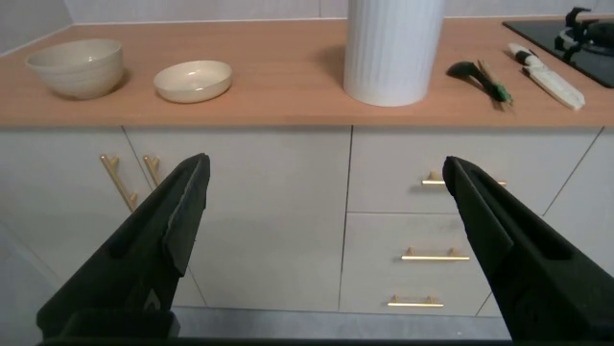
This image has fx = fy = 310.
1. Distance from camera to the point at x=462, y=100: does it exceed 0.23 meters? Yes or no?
yes
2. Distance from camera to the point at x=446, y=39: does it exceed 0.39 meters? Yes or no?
yes
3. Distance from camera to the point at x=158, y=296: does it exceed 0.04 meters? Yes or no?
yes
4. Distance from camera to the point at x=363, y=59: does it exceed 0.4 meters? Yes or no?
yes
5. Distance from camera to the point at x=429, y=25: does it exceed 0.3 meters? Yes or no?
yes
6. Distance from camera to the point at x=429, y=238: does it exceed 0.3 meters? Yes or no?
yes
